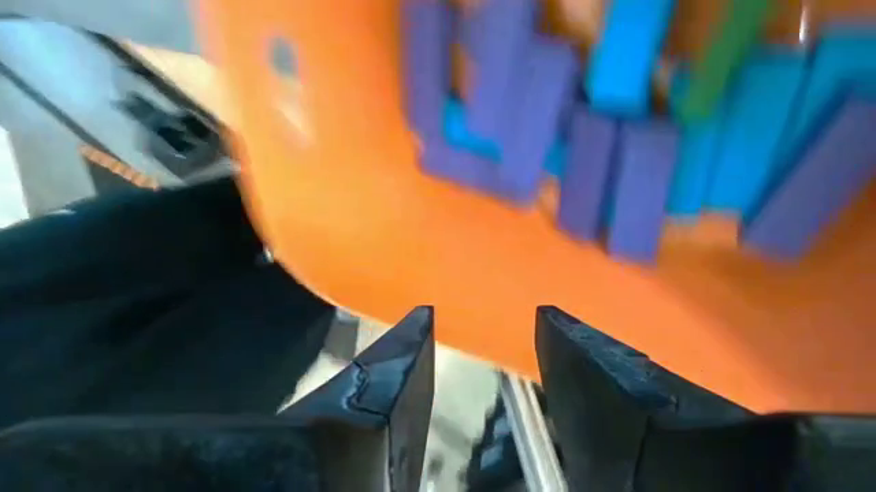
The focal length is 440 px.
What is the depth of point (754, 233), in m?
0.218
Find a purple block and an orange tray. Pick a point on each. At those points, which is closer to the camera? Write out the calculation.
Purple block: at (828, 179), depth ≈ 19.1 cm
Orange tray: at (726, 294), depth ≈ 23.5 cm
Depths: 19.1 < 23.5
Answer: purple block
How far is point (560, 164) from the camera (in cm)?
24.6
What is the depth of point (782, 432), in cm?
3.7
